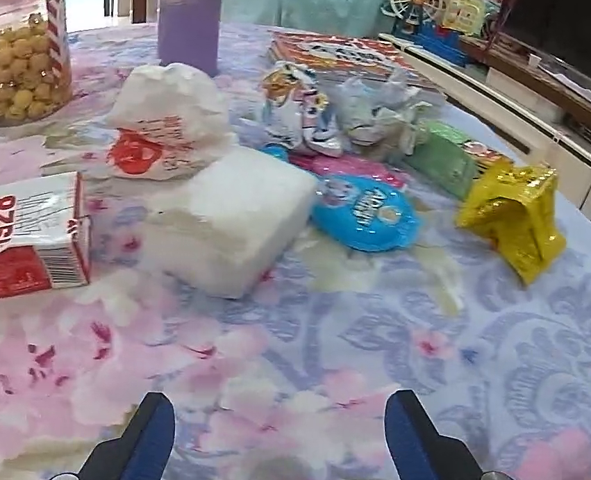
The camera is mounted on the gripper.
the spot at x=363, y=190 camera depth: 9.8 inches
est. distance the spot at x=295, y=240 to the spot at x=363, y=190: 1.9 inches
the spot at x=6, y=39 z-depth: 11.2 inches
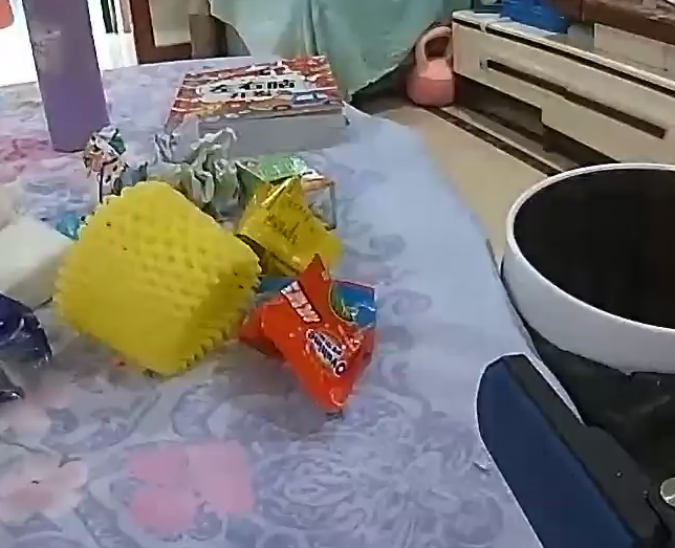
the spot at x=434, y=220 camera depth: 15.0 inches
est. distance the spot at x=434, y=220 to the spot at x=34, y=431: 9.8 inches
the spot at x=568, y=100 z-depth: 57.7 inches
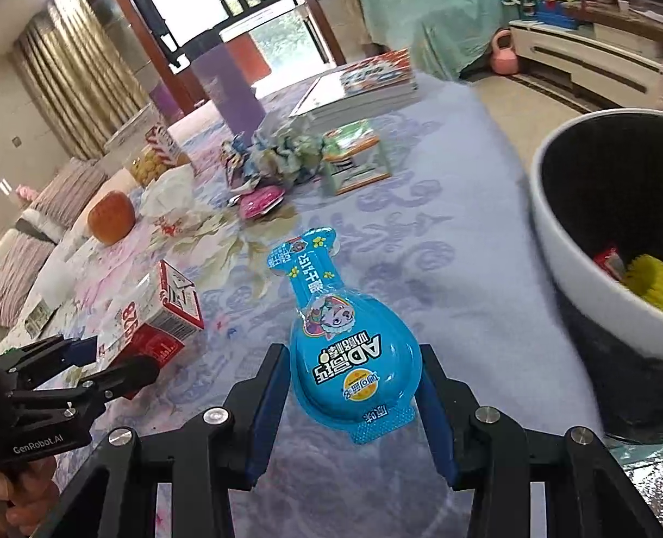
the spot at x=606, y=83 camera depth: 29.2 inches
est. distance the spot at x=551, y=119 to the spot at x=317, y=366: 52.9 inches
the spot at x=488, y=360 z-depth: 4.7 inches
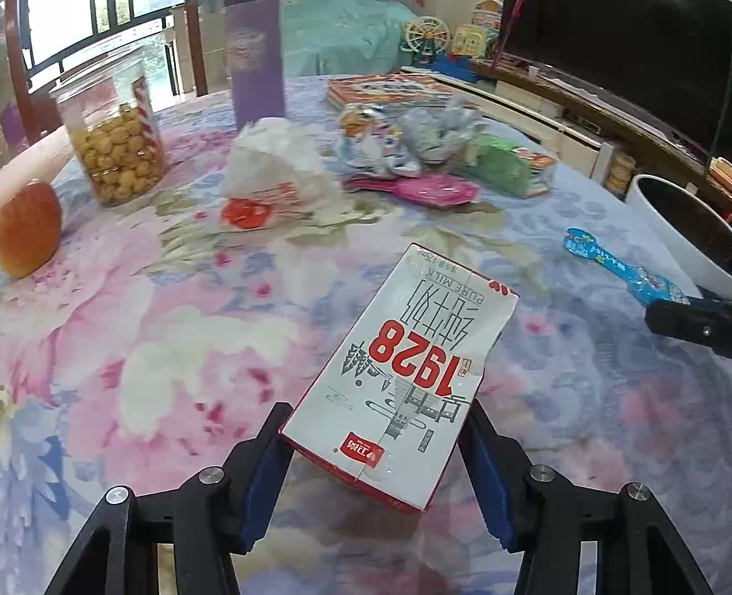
the spot at x=446, y=454 camera depth: 3.3 inches
est. distance the spot at x=216, y=104 to the spot at x=214, y=440: 22.0 inches
the spot at x=118, y=272 z-depth: 8.2 inches
